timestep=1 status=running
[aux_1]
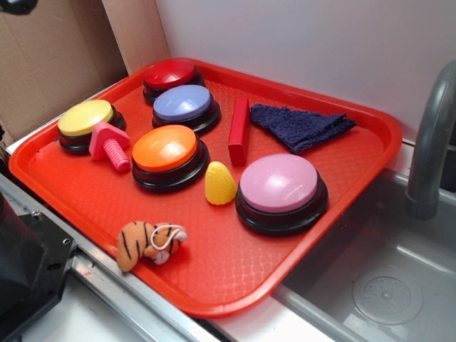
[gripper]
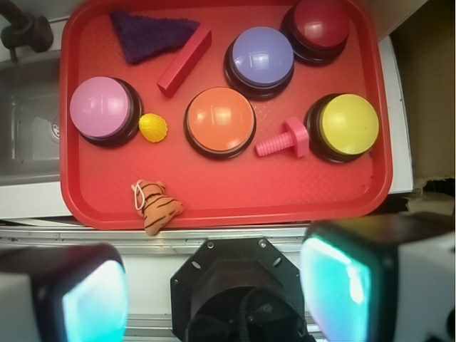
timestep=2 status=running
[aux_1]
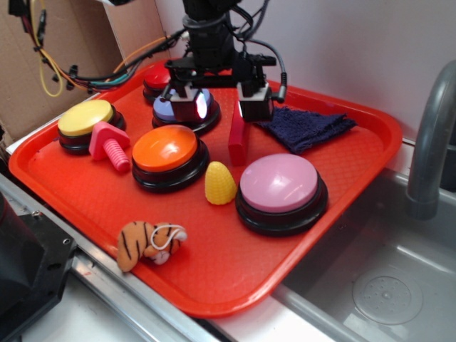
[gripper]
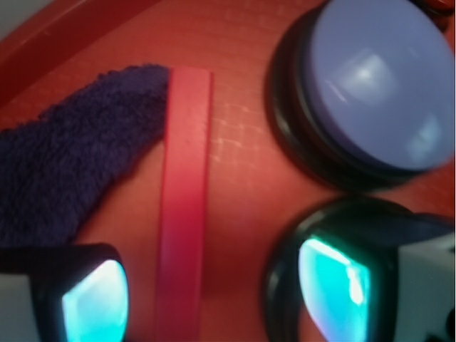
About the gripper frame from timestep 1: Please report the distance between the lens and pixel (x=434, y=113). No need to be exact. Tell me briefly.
Pixel (x=434, y=113) has a depth from the camera of 27cm.
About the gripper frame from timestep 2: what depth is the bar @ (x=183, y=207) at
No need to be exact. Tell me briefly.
The bar @ (x=183, y=207) has a depth from the camera of 8cm.
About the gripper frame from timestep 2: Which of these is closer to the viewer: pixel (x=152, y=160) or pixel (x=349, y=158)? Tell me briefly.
Depth-wise, of pixel (x=152, y=160) and pixel (x=349, y=158), the nearer is pixel (x=349, y=158).
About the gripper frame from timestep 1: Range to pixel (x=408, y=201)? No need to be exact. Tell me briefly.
The distance between the lens and pixel (x=408, y=201) is 30cm.
